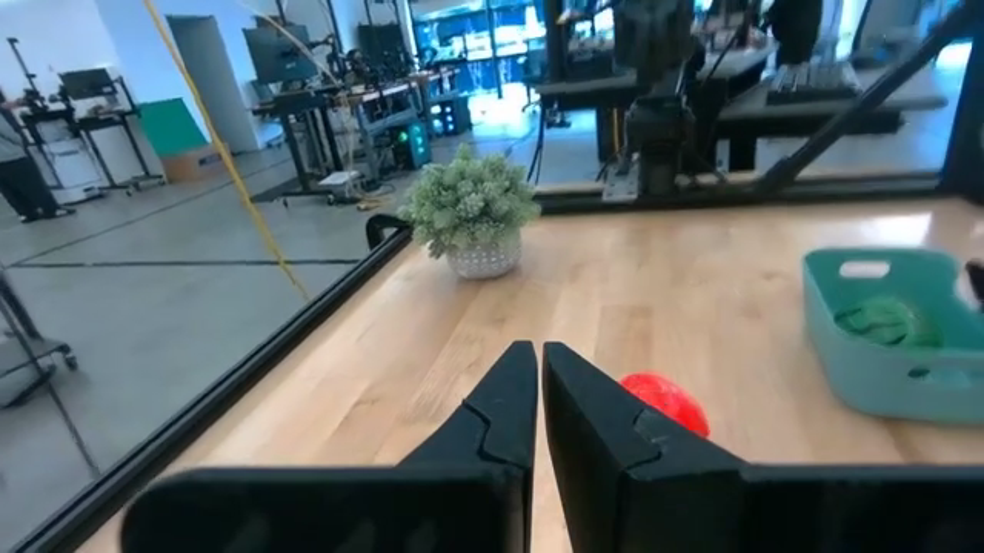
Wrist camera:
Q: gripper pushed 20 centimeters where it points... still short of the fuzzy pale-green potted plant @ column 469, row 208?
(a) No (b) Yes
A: (b)
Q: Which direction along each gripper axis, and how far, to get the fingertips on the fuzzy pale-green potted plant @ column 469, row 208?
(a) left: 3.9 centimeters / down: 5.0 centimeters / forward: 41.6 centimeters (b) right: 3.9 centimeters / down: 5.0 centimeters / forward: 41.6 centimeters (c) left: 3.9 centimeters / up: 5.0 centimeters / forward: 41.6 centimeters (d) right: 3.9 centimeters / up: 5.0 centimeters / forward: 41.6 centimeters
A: (a)
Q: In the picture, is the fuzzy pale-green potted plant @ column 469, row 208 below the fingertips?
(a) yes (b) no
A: (b)
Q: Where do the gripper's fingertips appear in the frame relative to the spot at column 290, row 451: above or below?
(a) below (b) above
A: (b)
